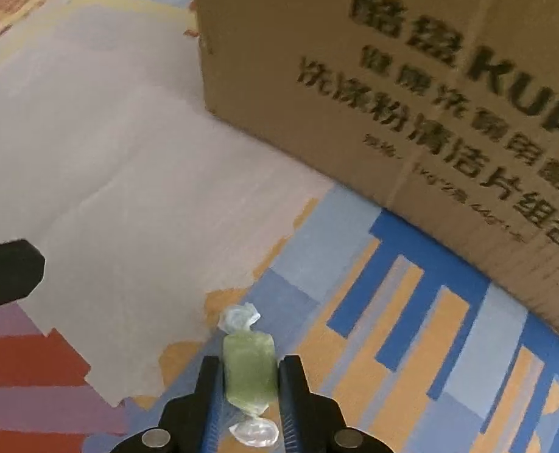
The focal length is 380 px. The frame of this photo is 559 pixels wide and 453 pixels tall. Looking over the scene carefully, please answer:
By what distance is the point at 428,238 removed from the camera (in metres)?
0.161

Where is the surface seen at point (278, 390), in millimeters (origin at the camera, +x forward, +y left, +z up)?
(112, 0, -52)

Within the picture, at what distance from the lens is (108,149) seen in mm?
178

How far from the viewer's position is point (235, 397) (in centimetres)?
11.1

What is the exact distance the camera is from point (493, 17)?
2.88 inches

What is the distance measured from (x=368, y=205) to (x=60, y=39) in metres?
0.268

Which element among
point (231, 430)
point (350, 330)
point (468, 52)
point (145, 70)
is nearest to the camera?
point (468, 52)

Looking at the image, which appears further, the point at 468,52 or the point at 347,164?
the point at 347,164

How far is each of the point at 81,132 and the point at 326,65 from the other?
0.140 metres

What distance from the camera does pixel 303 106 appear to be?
0.471 ft

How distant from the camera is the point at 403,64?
10.2cm

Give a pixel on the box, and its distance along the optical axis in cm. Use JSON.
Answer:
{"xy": [458, 59], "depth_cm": 9.0}

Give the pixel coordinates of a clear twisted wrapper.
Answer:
[248, 371]

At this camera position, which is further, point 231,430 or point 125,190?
point 125,190

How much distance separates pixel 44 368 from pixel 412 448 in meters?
0.148

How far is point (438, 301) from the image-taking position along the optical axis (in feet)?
0.480

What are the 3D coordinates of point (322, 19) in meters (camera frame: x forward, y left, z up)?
(0.106, -0.015, 0.066)

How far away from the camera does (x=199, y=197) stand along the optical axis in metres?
0.165

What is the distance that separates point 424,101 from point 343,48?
0.099 ft
